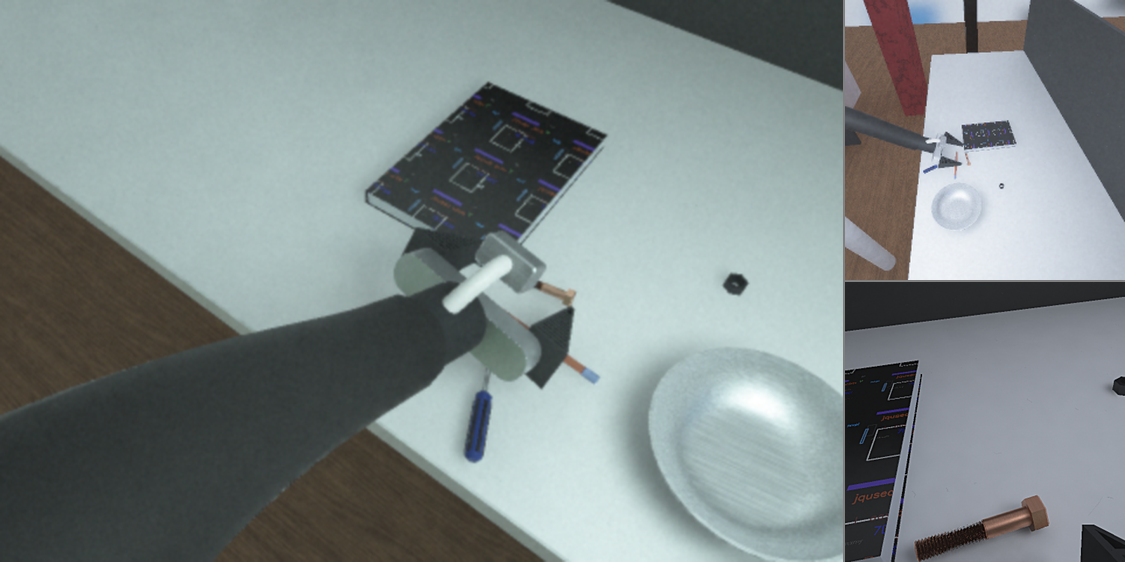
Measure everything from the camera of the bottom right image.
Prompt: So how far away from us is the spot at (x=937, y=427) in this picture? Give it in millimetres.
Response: Roughly 225 millimetres

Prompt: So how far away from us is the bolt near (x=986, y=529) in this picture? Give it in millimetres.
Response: Roughly 127 millimetres

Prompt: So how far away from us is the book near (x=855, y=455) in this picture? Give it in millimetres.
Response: Roughly 173 millimetres

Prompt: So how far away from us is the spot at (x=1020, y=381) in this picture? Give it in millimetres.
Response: Roughly 282 millimetres

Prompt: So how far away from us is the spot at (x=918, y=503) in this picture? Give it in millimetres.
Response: Roughly 158 millimetres

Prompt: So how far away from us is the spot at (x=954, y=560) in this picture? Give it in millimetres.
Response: Roughly 128 millimetres

